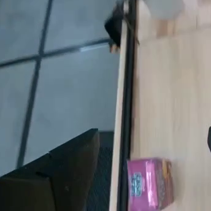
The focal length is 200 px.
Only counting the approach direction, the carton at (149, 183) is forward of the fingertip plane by 13 centimeters.
